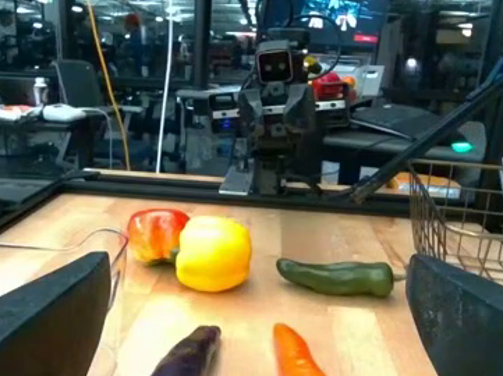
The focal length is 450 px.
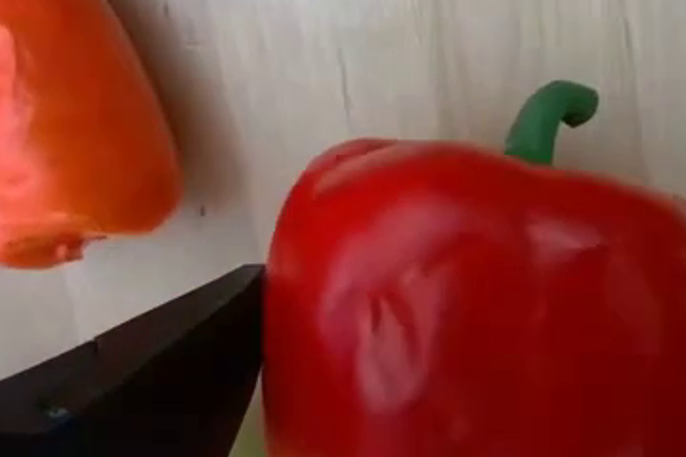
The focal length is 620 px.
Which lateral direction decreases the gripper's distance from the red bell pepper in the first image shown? left
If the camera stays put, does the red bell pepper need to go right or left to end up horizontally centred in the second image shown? left
